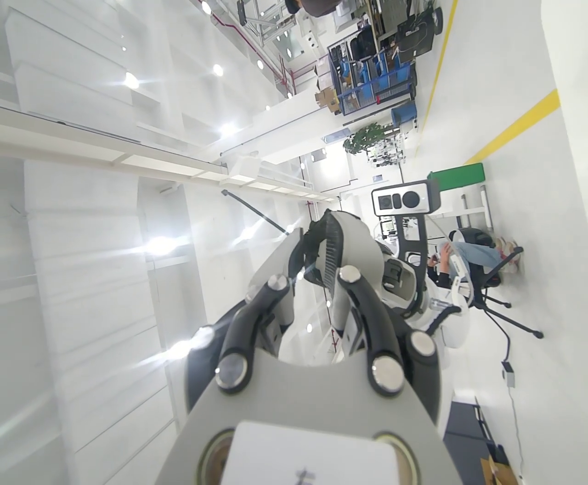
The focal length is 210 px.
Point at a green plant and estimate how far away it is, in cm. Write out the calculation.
Pixel: (362, 140)
Edges: (347, 151), (382, 126)
Size in the image = sqrt((382 - 347)^2 + (151 - 126)^2) = 43 px
Physical size: about 109.3 cm
Distance = focal length * physical size / size in the image = 210 * 109.3 / 43 = 533.8 cm
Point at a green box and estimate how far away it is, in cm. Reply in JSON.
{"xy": [464, 176], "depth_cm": 214.5}
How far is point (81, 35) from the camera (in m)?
3.027
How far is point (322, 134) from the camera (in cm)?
510.3
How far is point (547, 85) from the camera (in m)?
1.156
